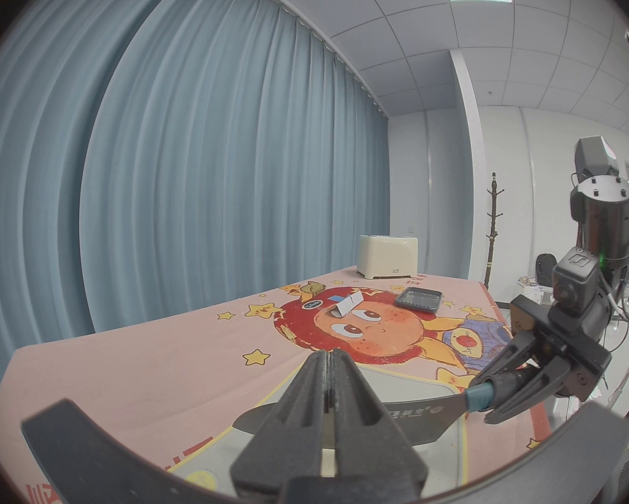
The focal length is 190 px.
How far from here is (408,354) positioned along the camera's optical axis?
23.7cm

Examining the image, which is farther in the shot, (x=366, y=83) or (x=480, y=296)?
(x=366, y=83)

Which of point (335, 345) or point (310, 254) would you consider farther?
point (310, 254)

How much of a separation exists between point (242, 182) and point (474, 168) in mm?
1740

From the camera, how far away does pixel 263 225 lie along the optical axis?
110.9 cm

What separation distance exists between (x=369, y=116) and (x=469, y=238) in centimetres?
186.9

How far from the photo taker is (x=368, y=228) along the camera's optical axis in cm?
216.7

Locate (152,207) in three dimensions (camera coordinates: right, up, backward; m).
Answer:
(-0.681, 0.188, -0.646)

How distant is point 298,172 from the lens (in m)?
1.251

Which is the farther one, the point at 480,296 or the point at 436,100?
the point at 436,100

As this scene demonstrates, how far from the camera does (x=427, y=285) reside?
0.584 m

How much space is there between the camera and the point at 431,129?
7.217 ft

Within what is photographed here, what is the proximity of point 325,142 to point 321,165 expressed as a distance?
0.220 m

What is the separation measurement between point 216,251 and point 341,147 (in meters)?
1.418

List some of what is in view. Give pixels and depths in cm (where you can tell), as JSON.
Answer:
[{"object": "cutting board", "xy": [417, 381], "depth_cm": 17.7}, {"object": "dark tray", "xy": [420, 299], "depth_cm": 44.7}, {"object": "table", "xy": [140, 369]}]

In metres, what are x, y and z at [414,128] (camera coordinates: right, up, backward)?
(1.482, 1.877, -2.356)

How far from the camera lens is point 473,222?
1260mm

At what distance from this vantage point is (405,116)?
2.405 metres
